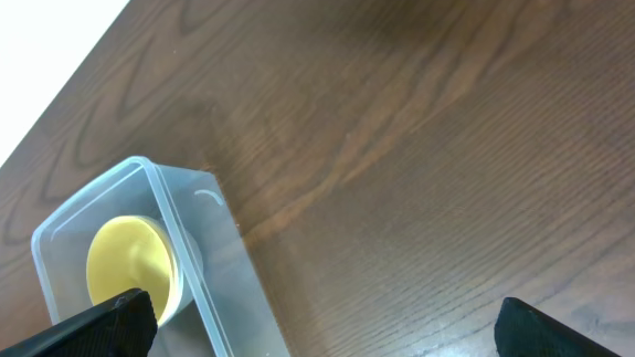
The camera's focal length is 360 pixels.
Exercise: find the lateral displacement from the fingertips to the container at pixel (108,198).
left by 201 millimeters

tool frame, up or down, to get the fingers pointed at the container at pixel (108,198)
down

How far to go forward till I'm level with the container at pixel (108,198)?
around 229 millimeters

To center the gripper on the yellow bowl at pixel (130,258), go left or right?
left

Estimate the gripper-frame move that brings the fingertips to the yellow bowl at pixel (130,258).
left by 196 millimeters, down by 142 millimeters, forward by 231 millimeters

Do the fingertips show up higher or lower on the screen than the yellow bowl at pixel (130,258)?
lower

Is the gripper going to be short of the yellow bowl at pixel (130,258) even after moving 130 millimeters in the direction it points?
yes

